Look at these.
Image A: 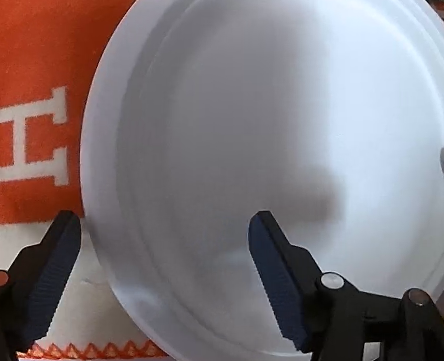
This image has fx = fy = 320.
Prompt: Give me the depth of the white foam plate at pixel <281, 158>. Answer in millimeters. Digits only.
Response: 142

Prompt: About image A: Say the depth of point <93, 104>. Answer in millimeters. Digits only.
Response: 110

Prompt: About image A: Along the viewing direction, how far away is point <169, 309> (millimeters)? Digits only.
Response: 120

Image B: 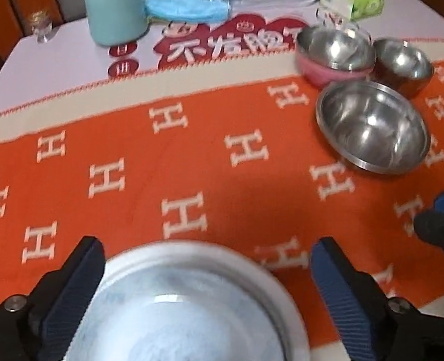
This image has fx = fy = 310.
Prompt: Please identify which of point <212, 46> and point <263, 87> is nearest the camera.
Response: point <263, 87>

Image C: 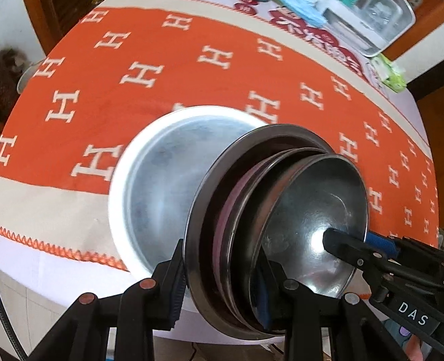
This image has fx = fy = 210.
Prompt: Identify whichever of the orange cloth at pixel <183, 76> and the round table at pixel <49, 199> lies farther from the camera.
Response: orange cloth

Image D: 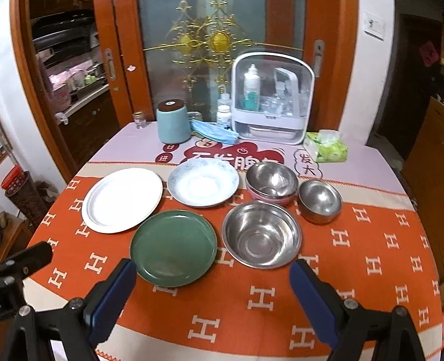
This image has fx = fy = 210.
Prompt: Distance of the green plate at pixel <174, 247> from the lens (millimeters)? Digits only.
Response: 386

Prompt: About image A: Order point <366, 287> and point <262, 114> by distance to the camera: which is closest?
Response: point <262, 114>

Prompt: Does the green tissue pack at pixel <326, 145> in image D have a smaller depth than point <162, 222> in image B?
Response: no

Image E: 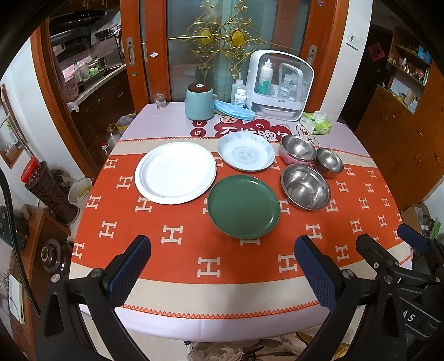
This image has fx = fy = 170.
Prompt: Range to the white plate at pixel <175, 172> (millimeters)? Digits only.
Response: 464

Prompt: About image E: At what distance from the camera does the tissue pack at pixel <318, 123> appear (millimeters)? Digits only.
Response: 611

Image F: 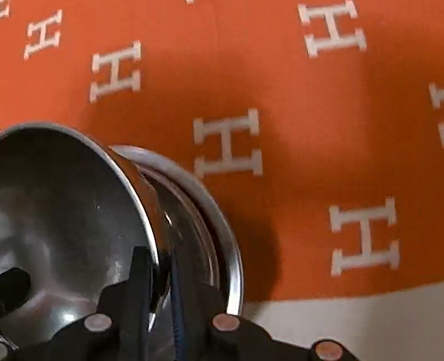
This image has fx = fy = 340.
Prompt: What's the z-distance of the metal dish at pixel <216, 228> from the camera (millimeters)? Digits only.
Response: 165

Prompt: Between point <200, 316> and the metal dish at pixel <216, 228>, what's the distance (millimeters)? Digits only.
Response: 81

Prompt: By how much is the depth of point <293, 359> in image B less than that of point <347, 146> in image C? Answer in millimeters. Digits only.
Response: 86

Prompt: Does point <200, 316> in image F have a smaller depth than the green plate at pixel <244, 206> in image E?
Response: yes

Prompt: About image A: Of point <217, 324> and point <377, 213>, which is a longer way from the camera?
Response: point <377, 213>

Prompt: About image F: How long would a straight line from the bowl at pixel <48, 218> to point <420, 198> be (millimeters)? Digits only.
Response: 219

